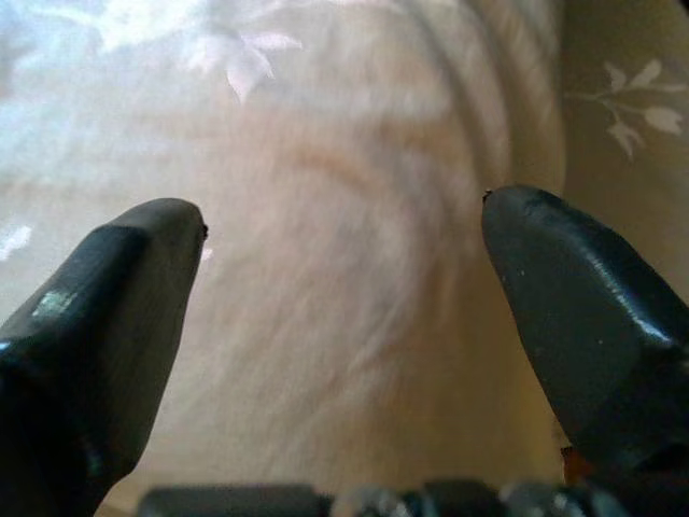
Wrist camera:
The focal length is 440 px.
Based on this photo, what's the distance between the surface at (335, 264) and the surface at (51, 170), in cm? The distance is about 13.6 centimeters.
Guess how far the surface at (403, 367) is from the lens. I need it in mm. Roughly 143 millimeters from the viewpoint.
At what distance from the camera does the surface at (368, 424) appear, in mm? Estimated at 138 millimeters.
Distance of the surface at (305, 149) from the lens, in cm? I'd say 16.2 centimeters.
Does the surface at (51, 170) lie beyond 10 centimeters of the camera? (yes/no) yes
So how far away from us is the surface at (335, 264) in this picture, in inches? It's 5.9 inches away.
